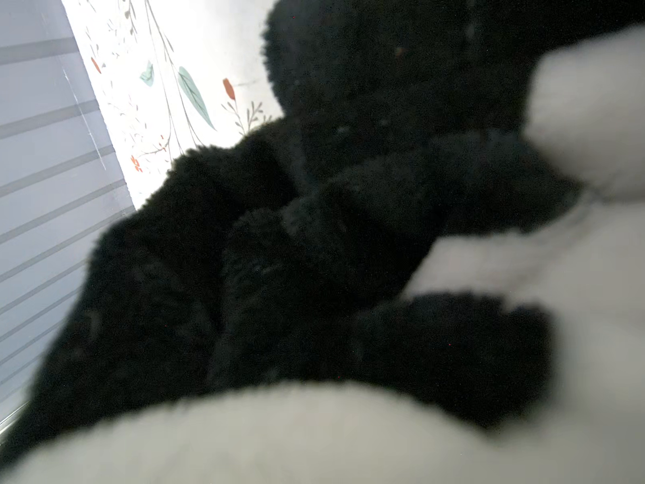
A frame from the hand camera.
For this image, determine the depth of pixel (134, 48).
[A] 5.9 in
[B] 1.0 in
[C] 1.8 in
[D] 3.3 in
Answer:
A
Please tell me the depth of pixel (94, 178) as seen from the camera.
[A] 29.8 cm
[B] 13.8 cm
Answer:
A
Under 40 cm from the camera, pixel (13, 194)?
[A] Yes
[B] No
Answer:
A
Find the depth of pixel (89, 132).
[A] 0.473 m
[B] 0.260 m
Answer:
B
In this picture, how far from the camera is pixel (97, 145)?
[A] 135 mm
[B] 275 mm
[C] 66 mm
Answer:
B
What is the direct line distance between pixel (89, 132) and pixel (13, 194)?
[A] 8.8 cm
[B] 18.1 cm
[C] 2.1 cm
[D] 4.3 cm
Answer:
A
